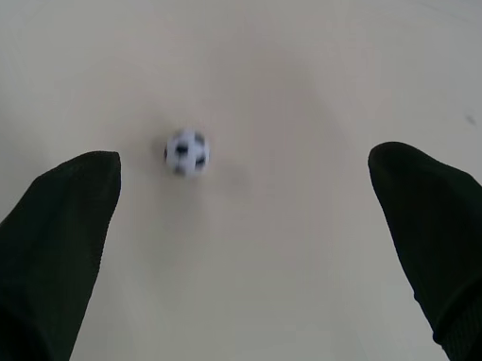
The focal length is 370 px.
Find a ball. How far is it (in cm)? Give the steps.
Location: (188, 148)
Opposite edges: (163, 153), (209, 153)
Size in pixels = 209 − 163 = 46 px
Real size ≈ 2.4 cm
Distance from the camera = focal length × real size ÷ size in pixels = 370 × 2.4 ÷ 46 = 19.3 cm
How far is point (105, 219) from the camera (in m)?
0.090
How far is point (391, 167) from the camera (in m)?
0.090
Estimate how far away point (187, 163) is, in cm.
19.0
